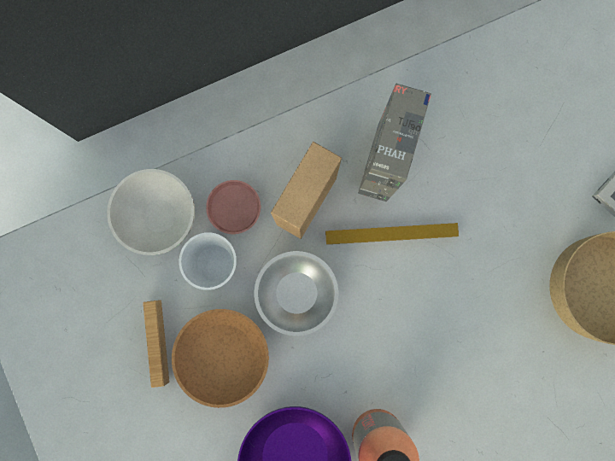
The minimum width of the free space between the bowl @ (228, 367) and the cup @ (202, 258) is 2 cm.
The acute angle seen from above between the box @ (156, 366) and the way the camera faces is 6°.
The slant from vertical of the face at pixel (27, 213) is 90°.
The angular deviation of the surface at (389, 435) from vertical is 26°.
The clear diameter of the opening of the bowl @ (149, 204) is 8 cm.
